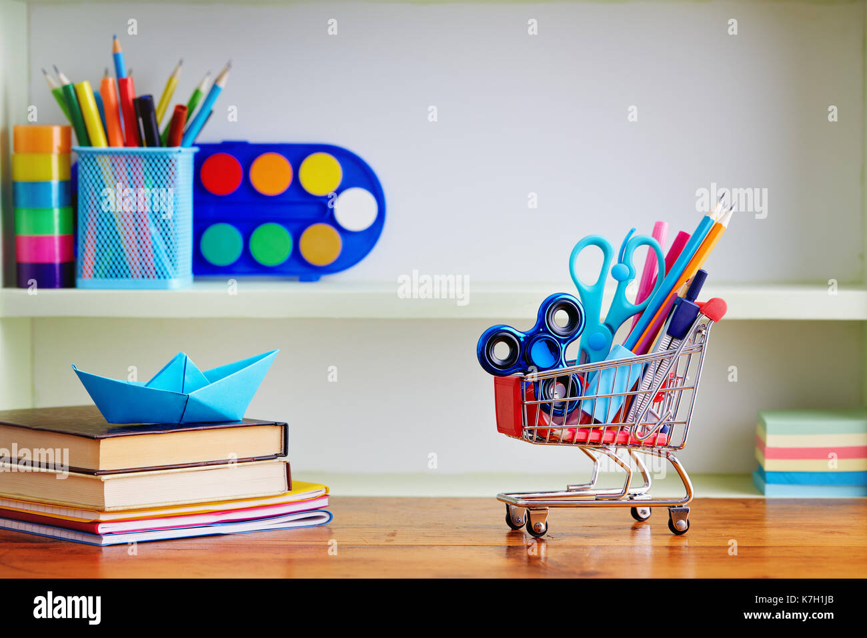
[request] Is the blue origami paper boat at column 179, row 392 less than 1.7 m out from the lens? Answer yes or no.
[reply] yes
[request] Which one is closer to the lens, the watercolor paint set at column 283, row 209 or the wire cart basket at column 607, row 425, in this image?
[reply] wire cart basket
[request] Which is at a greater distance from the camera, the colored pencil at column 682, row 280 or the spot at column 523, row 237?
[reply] spot at column 523, row 237
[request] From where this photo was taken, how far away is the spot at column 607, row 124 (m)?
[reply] 1.066
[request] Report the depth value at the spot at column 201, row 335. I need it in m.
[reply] 1.078
